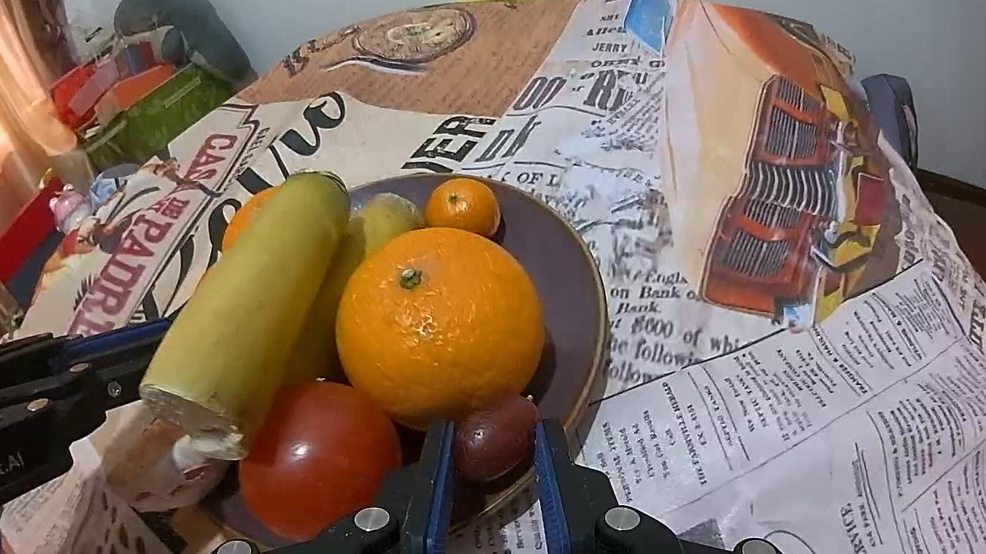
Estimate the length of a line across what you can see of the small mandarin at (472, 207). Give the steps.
Actual size ≈ 3.3 cm
Edges: (427, 199), (500, 212)
Apparent size = √((500 - 427)² + (212 - 199)²) = 74 px
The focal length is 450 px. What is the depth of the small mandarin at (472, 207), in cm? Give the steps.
Depth = focal length · actual size / apparent size = 450 · 3.3 / 74 = 20.1 cm
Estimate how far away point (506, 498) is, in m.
0.121
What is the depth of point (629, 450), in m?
0.141
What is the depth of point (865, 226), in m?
0.173
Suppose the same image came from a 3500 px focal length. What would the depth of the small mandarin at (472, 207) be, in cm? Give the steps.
Depth = focal length · actual size / apparent size = 3500 · 3.3 / 74 = 156.1 cm
